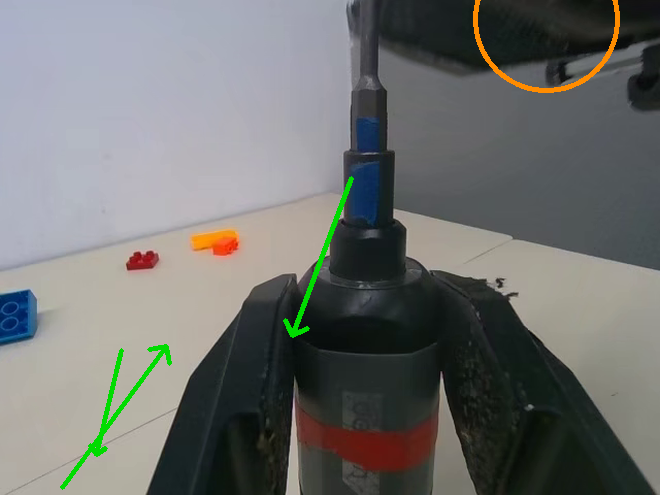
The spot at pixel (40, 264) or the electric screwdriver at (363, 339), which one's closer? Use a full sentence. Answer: Measured from the camera, the closer of the electric screwdriver at (363, 339) and the spot at pixel (40, 264) is the electric screwdriver at (363, 339).
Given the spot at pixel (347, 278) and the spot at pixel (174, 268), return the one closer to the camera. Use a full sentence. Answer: When the spot at pixel (347, 278) and the spot at pixel (174, 268) are compared by distance to the camera, the closer is the spot at pixel (347, 278).
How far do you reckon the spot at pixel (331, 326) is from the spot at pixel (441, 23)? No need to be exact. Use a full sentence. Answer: Measured in 3D, the distance from the spot at pixel (331, 326) to the spot at pixel (441, 23) is 63 mm.
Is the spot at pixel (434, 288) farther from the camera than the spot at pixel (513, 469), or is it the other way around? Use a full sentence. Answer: In terms of distance to the camera, between the spot at pixel (434, 288) and the spot at pixel (513, 469) the larger belongs to the spot at pixel (434, 288).
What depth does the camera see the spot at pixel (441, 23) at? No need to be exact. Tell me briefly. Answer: The depth of the spot at pixel (441, 23) is 79 mm.
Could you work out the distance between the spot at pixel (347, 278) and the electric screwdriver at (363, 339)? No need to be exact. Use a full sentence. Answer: The vector from the spot at pixel (347, 278) to the electric screwdriver at (363, 339) has a length of 13 mm.
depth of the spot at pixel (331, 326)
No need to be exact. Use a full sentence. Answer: The range from the camera to the spot at pixel (331, 326) is 78 mm.
